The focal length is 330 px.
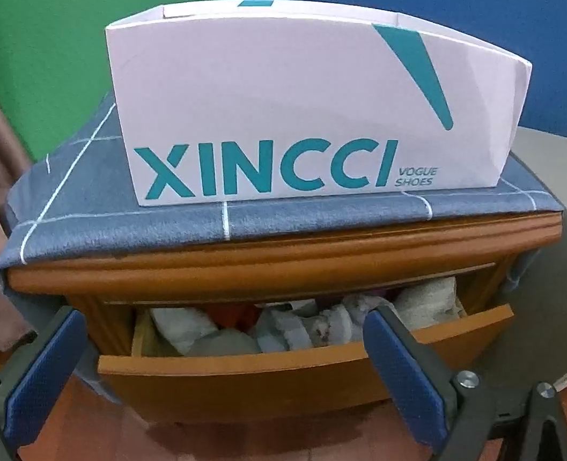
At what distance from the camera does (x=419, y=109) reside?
182 millimetres

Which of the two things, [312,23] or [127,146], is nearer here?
[312,23]

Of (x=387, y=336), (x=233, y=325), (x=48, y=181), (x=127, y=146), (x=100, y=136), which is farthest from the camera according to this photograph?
(x=233, y=325)

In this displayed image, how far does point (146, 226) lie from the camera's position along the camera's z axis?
16.8 cm

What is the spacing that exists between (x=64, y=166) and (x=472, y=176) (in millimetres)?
333

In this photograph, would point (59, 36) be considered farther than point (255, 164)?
Yes

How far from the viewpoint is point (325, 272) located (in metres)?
0.19

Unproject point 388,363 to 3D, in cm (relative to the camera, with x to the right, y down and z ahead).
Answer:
(3.5, 4.2, 9.6)

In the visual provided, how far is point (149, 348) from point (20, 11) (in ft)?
2.05

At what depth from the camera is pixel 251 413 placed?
290mm

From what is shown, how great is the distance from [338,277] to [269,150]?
0.280ft

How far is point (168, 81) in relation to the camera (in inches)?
5.81

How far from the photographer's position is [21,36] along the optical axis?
0.39 m

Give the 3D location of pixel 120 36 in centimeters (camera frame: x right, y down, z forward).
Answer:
(-7.5, -9.5, 12.5)

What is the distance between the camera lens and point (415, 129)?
0.19 m

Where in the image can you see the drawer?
(280, 371)

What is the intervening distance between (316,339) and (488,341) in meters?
0.19

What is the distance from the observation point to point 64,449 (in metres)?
0.41
